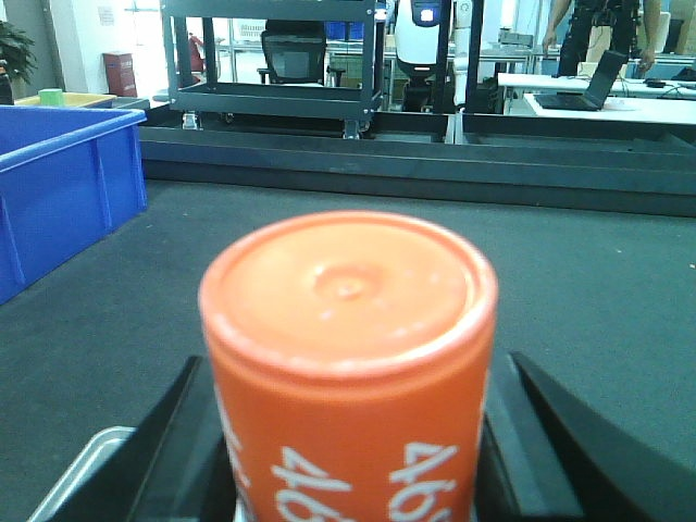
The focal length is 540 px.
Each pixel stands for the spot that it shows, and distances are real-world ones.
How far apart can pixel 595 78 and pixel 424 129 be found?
84.5cm

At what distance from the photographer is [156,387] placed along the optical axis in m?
0.53

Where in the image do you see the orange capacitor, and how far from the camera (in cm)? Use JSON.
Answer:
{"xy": [348, 348], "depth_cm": 7.2}

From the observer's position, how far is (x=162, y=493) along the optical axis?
70mm

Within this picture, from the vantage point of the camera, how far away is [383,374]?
70 millimetres

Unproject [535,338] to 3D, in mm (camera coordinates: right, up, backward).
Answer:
(211, -108, -611)

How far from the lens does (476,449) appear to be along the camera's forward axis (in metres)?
0.09

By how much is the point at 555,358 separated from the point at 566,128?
134.7 cm

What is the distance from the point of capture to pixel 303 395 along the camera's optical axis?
0.07 metres

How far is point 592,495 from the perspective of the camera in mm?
71

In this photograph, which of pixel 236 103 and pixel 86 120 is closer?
pixel 86 120

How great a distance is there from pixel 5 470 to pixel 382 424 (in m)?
0.48

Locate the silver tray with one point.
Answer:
[82,469]

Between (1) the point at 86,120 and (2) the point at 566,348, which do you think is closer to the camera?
(2) the point at 566,348

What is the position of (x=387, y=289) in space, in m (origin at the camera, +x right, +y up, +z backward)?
(0.006, -0.007, -0.081)

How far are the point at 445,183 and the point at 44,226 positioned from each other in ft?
2.15

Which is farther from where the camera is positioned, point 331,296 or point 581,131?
point 581,131

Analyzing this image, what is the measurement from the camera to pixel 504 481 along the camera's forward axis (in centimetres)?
7.6

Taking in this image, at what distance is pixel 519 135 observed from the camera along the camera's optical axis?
5.833ft
